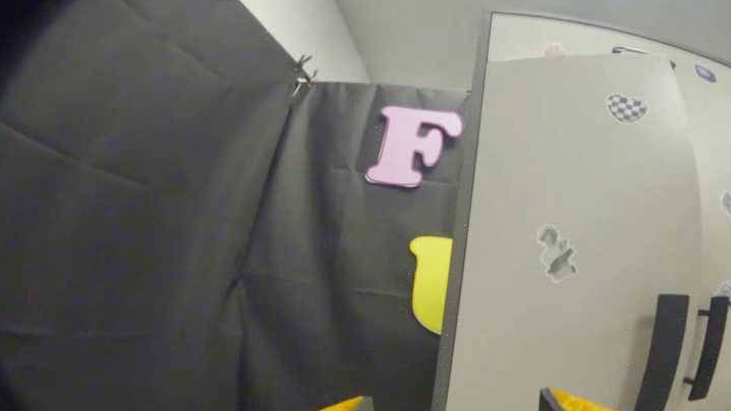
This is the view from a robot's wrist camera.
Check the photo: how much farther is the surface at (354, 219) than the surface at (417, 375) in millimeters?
221 millimeters
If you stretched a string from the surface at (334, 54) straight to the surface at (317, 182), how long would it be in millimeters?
1780 millimeters
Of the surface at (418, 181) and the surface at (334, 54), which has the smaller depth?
The surface at (418, 181)
